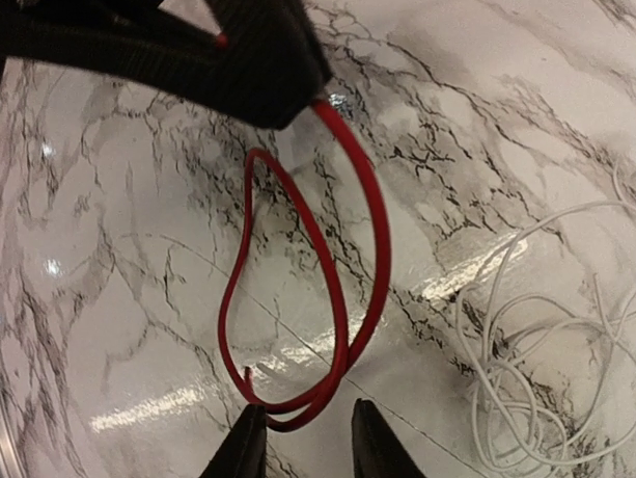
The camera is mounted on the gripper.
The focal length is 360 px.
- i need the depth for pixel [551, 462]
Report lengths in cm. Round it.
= 10
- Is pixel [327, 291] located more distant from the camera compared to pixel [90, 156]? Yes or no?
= No
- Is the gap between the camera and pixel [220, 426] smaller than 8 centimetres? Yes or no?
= No
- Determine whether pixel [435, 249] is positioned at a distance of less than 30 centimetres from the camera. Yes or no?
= Yes
